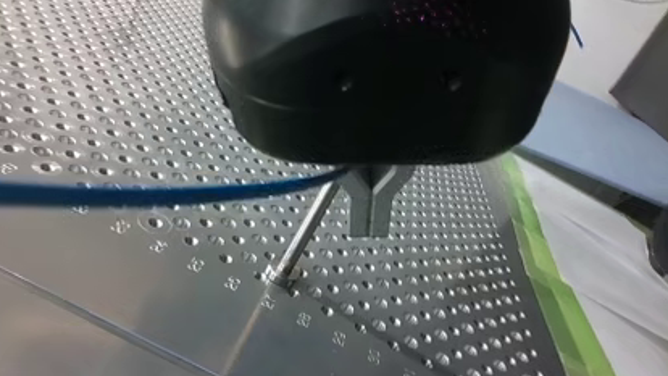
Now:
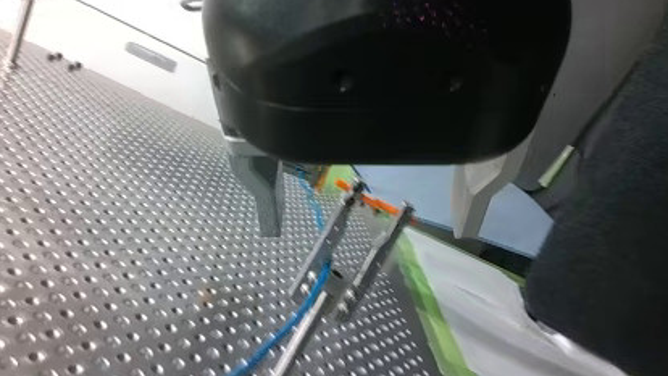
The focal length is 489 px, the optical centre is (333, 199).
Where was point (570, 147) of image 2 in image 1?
out of view
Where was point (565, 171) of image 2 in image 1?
out of view
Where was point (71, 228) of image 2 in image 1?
[177, 84]
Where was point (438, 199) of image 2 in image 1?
[563, 139]
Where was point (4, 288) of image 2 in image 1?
[110, 110]
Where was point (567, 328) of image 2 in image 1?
out of view
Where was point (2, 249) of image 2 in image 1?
[114, 85]
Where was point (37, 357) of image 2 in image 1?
[129, 161]
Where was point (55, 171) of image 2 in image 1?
[172, 44]
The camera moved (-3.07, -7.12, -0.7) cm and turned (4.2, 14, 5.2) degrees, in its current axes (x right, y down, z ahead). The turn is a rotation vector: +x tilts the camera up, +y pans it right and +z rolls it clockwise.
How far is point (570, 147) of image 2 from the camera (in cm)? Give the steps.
Match in image 1: out of view, so can't triangulate
Depth by eye ≈ 127.4 cm
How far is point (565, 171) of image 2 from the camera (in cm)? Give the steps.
Match in image 1: out of view, so can't triangulate
Depth by eye ≈ 127.3 cm
